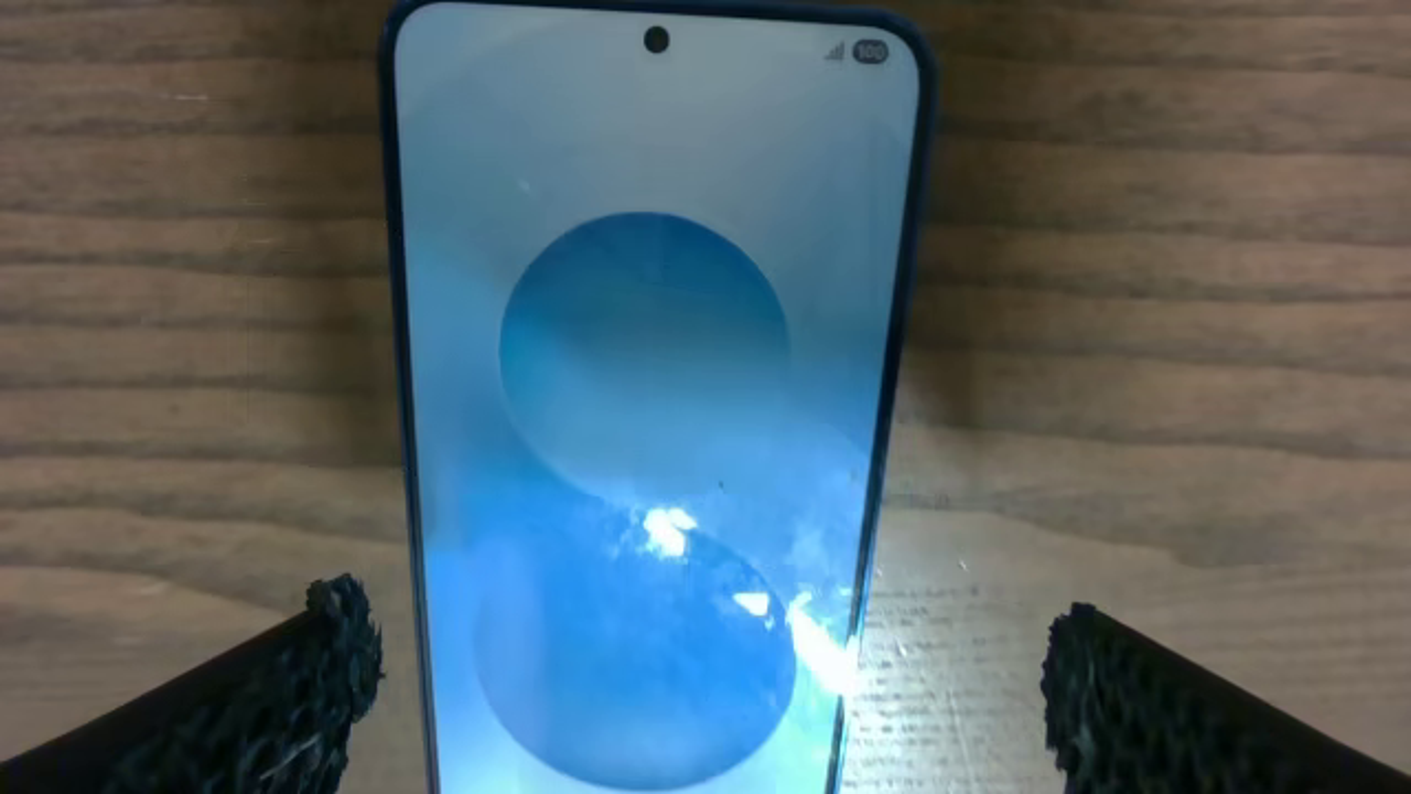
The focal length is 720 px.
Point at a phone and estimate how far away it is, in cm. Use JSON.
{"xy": [658, 153], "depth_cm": 9.6}
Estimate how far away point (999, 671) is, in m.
0.131
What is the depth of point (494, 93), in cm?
9.4
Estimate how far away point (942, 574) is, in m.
0.125
